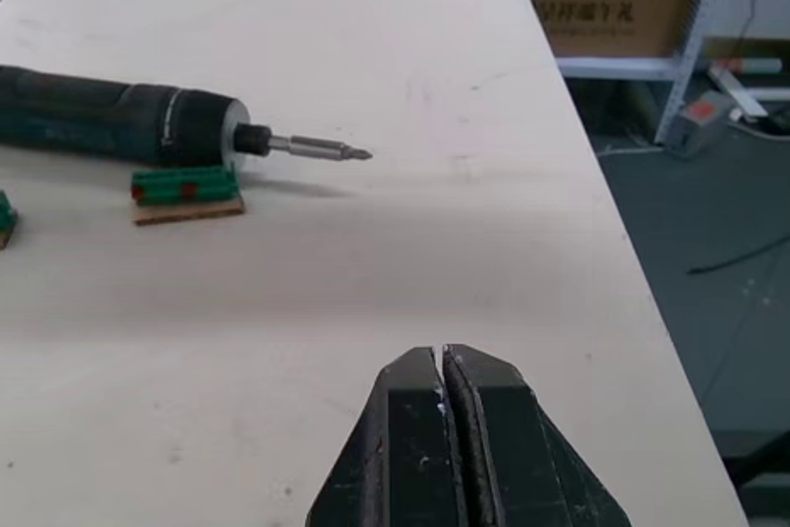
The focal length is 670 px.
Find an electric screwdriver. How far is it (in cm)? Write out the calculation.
Pixel: (150, 124)
Opposite edges: (135, 159), (145, 85)
Size in the image = √((145 − 135)² + (159 − 85)²) = 75 px
Real size ≈ 3.5 cm
Distance from the camera = focal length × real size / size in the image = 670 × 3.5 / 75 = 31.3 cm
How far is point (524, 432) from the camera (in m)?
0.070
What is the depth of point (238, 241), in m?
0.297
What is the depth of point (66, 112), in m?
0.314
